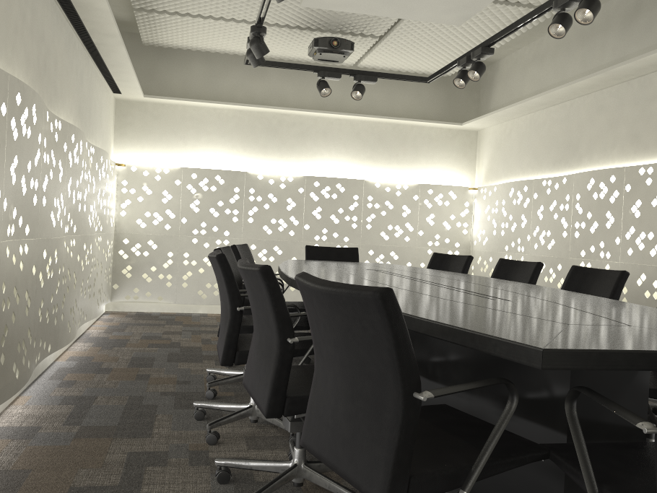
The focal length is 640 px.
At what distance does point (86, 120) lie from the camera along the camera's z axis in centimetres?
454

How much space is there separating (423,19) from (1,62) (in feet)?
7.65

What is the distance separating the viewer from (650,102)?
4250mm

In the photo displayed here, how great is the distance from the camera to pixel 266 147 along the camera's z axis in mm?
6371

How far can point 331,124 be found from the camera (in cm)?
650

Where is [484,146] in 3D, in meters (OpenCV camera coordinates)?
(1.62, -1.04, 6.67)

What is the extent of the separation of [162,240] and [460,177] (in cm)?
315

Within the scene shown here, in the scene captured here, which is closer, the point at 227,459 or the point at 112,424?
the point at 227,459

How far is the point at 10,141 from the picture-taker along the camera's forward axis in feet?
8.24

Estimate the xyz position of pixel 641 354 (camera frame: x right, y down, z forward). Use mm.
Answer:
(621, 215, 1279)

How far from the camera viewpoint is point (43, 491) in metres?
2.00

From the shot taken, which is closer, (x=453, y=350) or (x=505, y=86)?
(x=453, y=350)

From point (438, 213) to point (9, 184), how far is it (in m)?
4.74

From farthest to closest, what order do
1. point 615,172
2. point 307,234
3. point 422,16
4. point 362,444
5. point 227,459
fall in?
point 307,234, point 615,172, point 422,16, point 227,459, point 362,444

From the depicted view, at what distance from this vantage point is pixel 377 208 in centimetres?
648

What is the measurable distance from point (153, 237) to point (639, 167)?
4.13 meters

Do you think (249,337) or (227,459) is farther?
(249,337)

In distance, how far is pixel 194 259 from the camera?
6128 mm

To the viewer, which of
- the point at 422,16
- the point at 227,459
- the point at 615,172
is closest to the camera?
the point at 227,459

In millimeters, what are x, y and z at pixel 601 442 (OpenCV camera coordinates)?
(677, 486, 1602)

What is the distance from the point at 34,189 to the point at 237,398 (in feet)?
4.57

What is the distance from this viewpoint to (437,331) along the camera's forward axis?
1.55 metres

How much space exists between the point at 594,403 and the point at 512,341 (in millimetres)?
443
